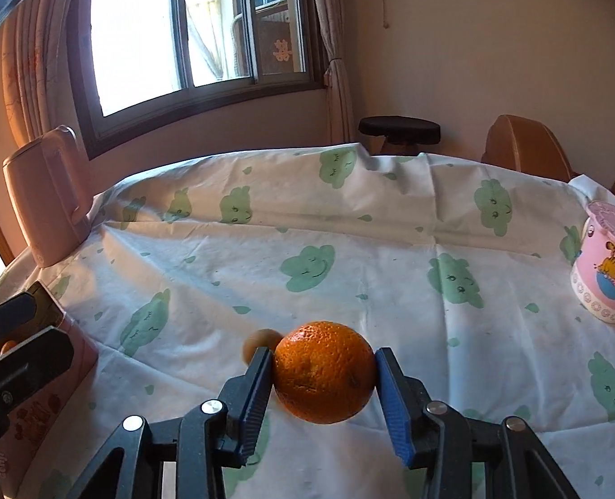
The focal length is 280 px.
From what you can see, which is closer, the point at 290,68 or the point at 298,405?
the point at 298,405

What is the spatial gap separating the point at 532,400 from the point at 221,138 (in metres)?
1.61

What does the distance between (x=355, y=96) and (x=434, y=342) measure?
8.148ft

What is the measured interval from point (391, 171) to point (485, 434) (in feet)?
0.87

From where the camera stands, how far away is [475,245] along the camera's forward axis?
0.770ft

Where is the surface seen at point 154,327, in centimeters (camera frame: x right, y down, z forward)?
(-12.6, 5.9, 19.4)

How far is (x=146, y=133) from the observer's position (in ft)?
3.43

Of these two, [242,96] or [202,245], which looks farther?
[242,96]

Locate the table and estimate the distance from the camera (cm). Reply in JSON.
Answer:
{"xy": [364, 252], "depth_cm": 24.8}

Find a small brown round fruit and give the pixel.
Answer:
[261,342]

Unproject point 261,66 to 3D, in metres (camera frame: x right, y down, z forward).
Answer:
(-0.323, -1.266, 1.572)

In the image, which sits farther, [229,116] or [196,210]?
[229,116]

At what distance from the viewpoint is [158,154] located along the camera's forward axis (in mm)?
1133

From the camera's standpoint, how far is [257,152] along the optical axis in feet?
1.13

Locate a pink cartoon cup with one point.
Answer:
(613, 265)

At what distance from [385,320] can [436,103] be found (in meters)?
2.33

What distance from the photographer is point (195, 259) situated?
0.26 metres

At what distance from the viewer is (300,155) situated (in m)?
0.32

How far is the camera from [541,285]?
183 millimetres

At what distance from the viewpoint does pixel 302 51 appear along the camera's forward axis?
5.871 ft
